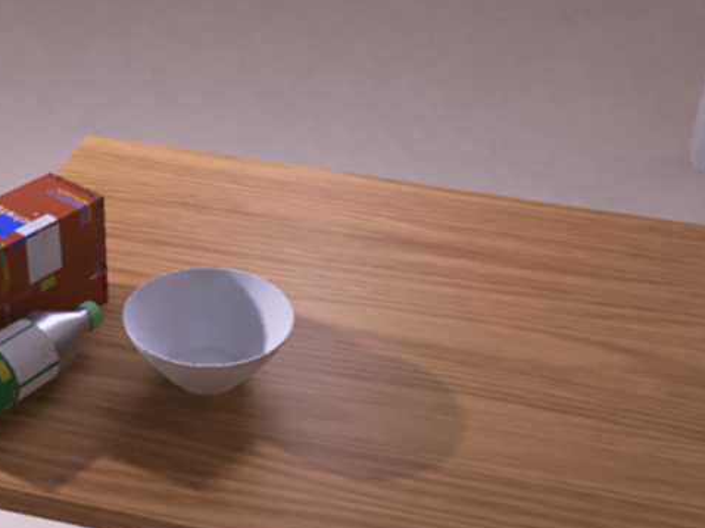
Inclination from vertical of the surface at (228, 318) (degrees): 36°
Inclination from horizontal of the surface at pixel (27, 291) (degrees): 90°
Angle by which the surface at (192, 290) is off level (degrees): 60°
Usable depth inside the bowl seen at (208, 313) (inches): 2.8 inches
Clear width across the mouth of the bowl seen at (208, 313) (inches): 6.7 inches
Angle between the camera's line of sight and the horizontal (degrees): 32°
